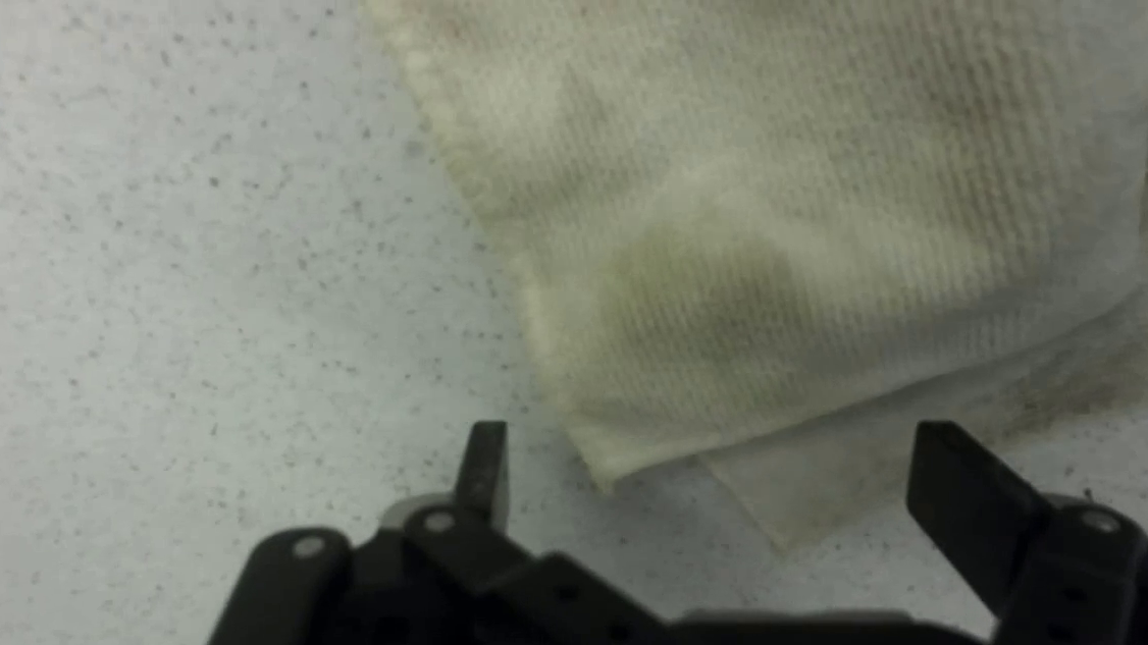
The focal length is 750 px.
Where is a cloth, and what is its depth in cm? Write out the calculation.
Position in the image: (772, 237)
Edges: (486, 233), (1138, 233)
Size in pixels = 1138 - 486 = 652 px
Physical size ≈ 11.8 cm
Depth = focal length · physical size / size in pixels = 750 · 11.8 / 652 = 13.6 cm
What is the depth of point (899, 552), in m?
0.203
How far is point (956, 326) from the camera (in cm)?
13.4
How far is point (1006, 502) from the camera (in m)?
0.125
